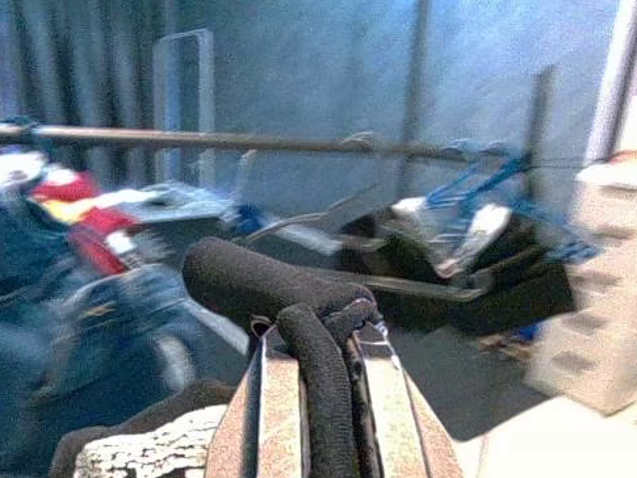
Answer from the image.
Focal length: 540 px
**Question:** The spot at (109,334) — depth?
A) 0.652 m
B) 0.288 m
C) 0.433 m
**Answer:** C

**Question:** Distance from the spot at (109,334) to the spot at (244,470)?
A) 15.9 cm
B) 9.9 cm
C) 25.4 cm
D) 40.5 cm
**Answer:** D

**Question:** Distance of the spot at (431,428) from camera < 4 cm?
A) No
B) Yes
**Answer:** A

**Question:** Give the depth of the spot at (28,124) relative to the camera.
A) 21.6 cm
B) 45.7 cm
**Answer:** B

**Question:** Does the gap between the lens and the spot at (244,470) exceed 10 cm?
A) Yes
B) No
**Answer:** B

